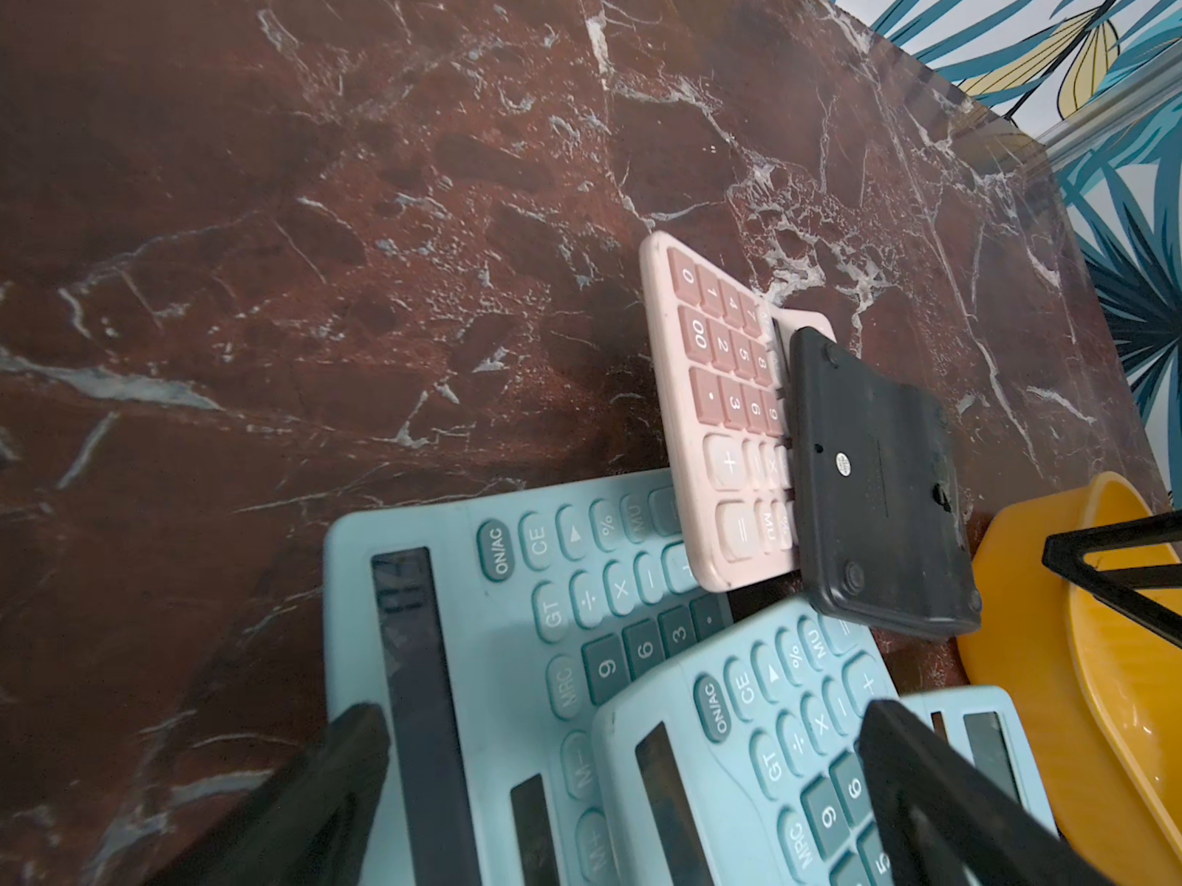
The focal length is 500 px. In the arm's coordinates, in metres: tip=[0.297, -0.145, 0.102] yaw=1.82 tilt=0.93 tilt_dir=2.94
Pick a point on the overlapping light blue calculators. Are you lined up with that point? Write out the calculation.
Overlapping light blue calculators: pixel (497, 616)
Spot straight below the gripper: (519, 690)
Error right in the picture: about -0.007 m
Error up in the picture: about 0.019 m
Picture right, in the arm's axes = (cos(yaw), sin(yaw)) = (cos(1.82), sin(1.82)) = (-0.247, 0.969)
Picture up, in the arm's axes = (-sin(yaw), cos(yaw)) = (-0.969, -0.247)
Move = error right * picture right + error up * picture up = -0.007 * (-0.247, 0.969) + 0.019 * (-0.969, -0.247) = (-0.017, -0.011) m
Goal = tip + move = (0.297, -0.145) + (-0.017, -0.011) = (0.280, -0.156) m
Length of the move = sqrt((-0.017)^2 + (-0.011)^2) = 0.02025 m
Lined up (within 0.02 m)? 0.02025 >= 0.02, so no
